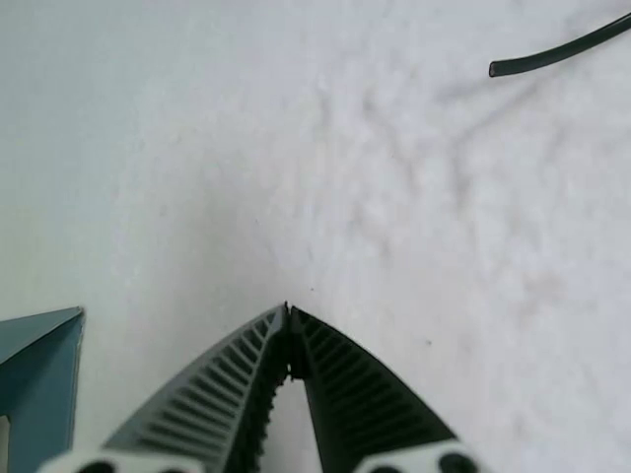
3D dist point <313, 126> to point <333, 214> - 0.04 meters
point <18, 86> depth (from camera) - 0.31 meters
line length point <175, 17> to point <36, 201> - 0.14 meters
